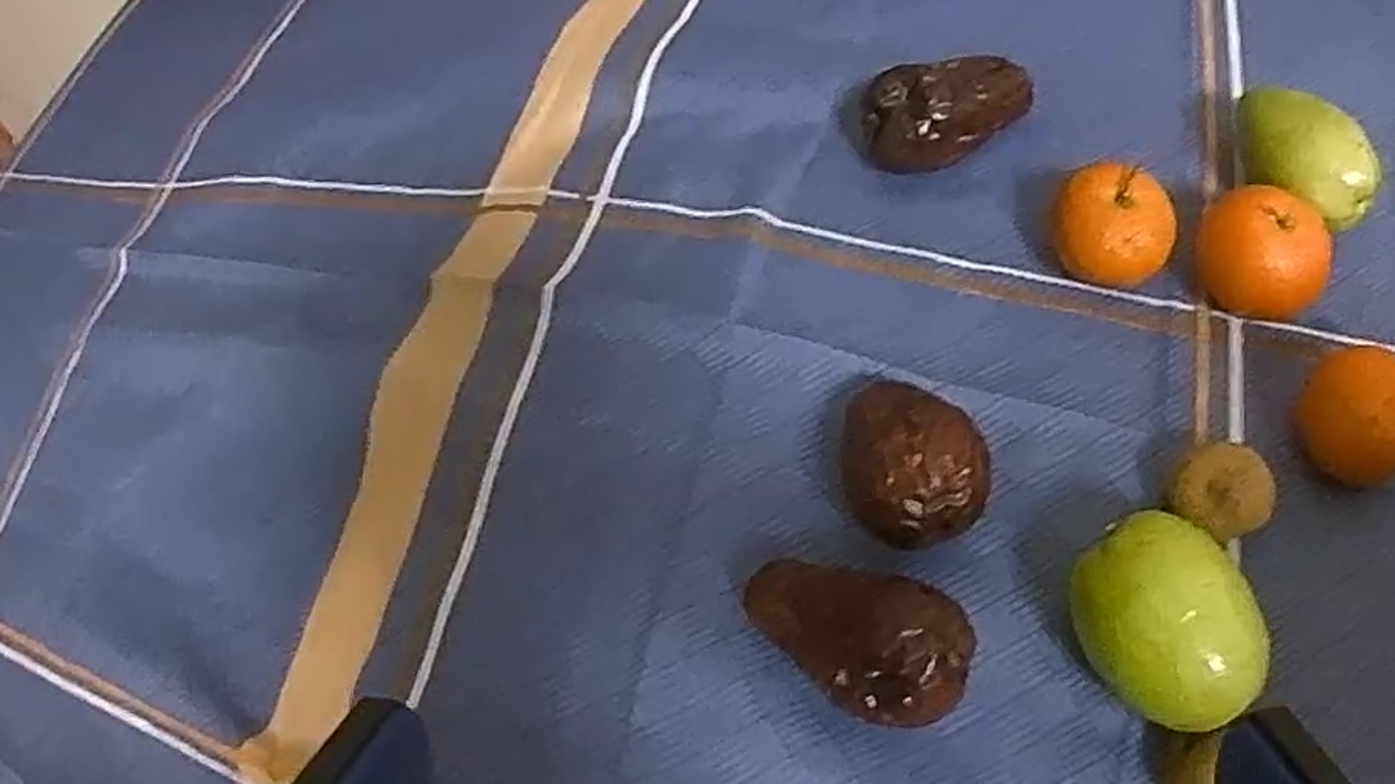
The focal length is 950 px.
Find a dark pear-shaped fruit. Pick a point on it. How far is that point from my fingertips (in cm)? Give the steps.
Where the fingertips would meet: pixel (811, 672), depth ~ 13.1 cm
Dark pear-shaped fruit: pixel (889, 647), depth ~ 19.3 cm
Ahead = object depth - fingertip depth = 19.3 - 13.1 = 6.2 cm
Right of the fingertips ~ 1.6 cm
Down from the fingertips ~ 1.2 cm
Straight-line distance = sqrt(ahead**2 + right**2 + down**2) = sqrt(6.2**2 + 1.6**2 + 1.2**2) = 6.5 cm
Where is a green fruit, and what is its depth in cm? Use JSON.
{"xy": [1171, 626], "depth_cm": 18.0}
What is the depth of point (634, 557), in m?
0.24
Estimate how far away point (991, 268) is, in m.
0.26
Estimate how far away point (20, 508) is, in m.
0.28
